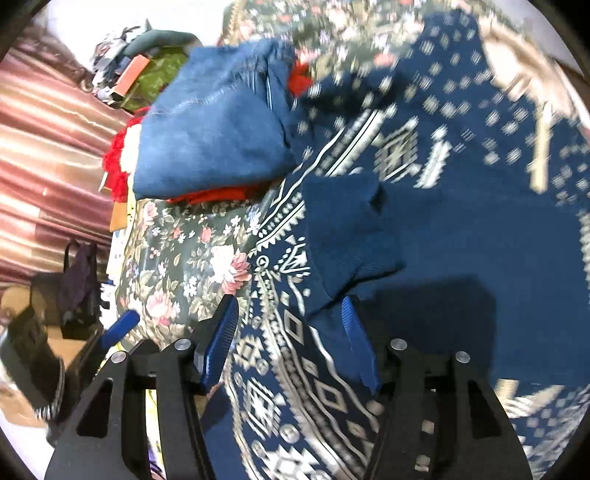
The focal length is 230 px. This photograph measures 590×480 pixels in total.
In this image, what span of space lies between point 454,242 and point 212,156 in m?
0.228

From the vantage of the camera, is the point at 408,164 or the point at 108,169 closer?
the point at 408,164

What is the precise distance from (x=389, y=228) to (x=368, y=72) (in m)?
0.138

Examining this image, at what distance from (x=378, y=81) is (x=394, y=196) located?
0.346 ft

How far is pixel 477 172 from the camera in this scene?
0.119 m

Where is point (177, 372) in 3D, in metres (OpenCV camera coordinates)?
(-0.037, 0.042, 0.061)

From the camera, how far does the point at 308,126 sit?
19.1 cm

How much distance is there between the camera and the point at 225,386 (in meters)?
0.160

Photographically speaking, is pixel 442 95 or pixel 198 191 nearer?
pixel 442 95

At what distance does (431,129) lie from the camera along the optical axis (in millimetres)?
137

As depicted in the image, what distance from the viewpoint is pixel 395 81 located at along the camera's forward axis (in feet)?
0.464

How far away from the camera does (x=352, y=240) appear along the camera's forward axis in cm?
14.9

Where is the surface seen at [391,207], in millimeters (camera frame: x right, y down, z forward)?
(72, -26, 146)

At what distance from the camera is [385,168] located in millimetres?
156

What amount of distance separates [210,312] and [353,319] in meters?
0.206

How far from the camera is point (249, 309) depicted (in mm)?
195

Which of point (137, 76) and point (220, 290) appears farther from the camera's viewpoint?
point (137, 76)
